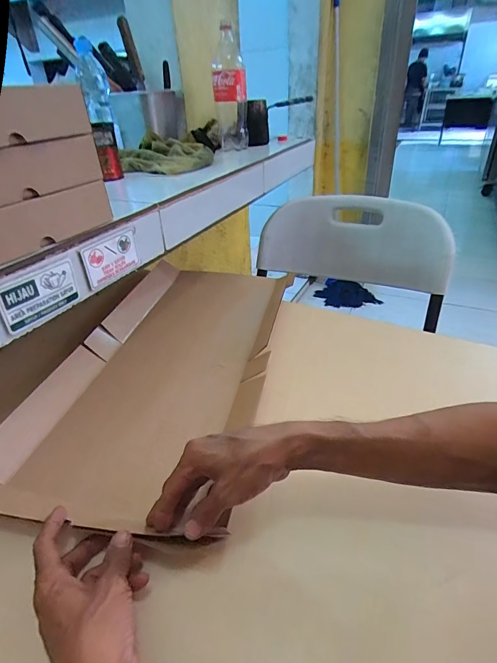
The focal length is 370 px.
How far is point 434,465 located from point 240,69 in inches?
37.04

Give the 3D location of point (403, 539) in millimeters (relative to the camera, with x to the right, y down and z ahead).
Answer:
(157, 210, 375)

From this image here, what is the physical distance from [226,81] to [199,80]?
84 mm

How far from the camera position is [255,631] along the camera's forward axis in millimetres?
322

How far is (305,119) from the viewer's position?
174.3 centimetres

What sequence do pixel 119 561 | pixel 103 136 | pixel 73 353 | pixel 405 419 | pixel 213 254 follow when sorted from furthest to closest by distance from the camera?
pixel 213 254 → pixel 103 136 → pixel 73 353 → pixel 405 419 → pixel 119 561

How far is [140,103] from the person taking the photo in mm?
842

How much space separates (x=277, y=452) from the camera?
31.6 cm

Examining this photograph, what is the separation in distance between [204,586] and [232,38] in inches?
42.09

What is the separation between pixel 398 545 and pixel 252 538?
146 mm

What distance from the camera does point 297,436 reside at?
12.65 inches

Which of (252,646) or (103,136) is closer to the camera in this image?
(252,646)

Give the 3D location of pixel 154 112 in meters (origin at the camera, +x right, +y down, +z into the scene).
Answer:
(-0.219, -0.508, 0.858)

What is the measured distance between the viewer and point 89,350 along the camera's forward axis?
58.6 centimetres

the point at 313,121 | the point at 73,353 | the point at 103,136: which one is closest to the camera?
the point at 73,353

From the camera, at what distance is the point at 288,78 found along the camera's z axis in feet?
6.308

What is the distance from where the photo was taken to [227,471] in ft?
1.033

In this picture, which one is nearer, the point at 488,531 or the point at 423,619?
the point at 423,619

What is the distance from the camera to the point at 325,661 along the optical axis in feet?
1.016

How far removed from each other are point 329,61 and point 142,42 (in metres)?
1.425

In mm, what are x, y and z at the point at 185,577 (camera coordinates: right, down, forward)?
(-58, 228, 344)

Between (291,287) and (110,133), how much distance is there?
44.8 cm

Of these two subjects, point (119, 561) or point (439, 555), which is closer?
point (119, 561)
